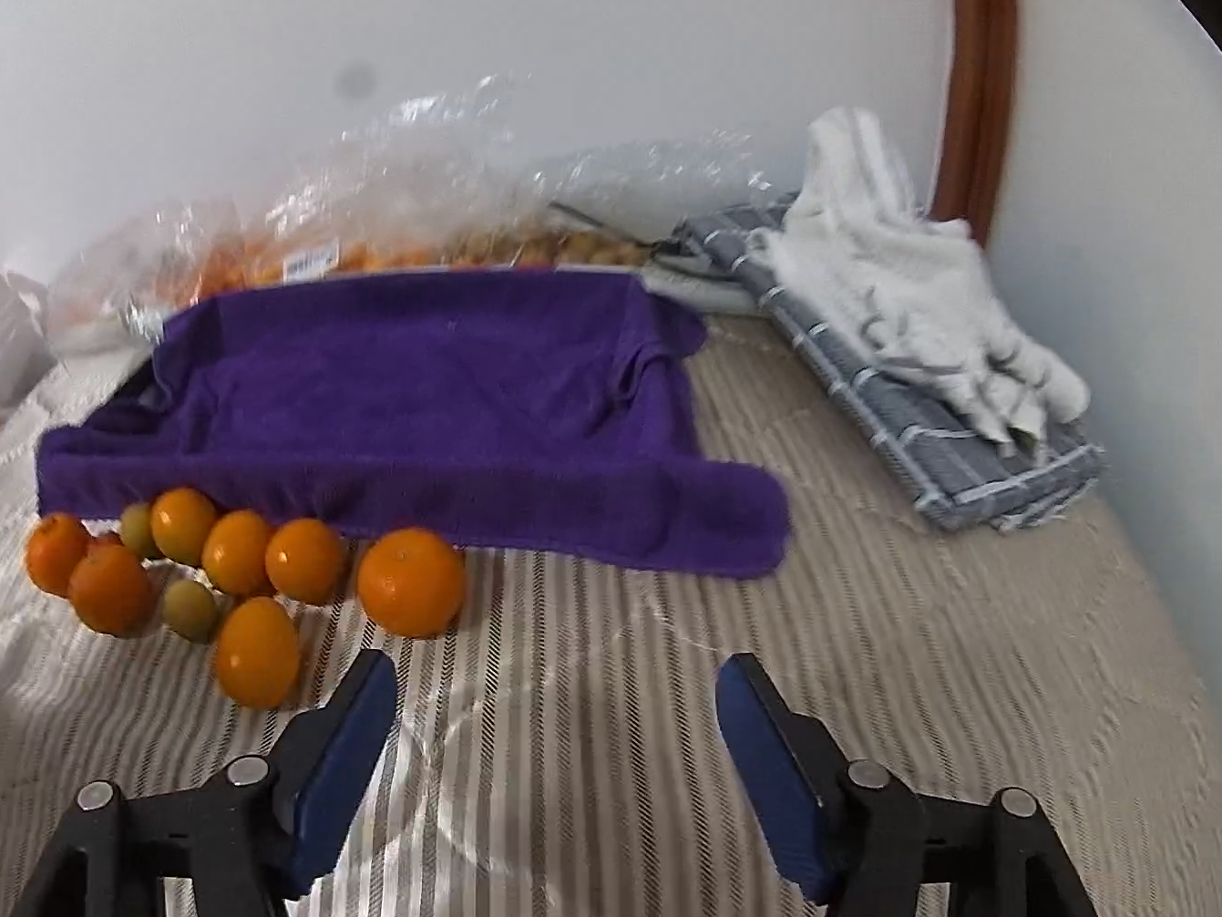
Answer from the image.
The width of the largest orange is 1.6 inches.
